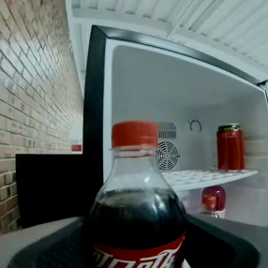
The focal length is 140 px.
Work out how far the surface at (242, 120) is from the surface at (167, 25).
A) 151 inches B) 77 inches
B) 77 inches
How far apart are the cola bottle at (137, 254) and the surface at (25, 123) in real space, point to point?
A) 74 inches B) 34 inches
B) 34 inches
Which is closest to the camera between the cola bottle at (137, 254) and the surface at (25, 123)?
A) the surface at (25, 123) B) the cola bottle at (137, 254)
B) the cola bottle at (137, 254)
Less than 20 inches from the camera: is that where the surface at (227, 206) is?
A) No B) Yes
B) Yes
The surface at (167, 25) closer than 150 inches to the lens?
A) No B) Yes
B) Yes
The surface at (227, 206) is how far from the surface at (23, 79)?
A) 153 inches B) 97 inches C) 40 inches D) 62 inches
C) 40 inches
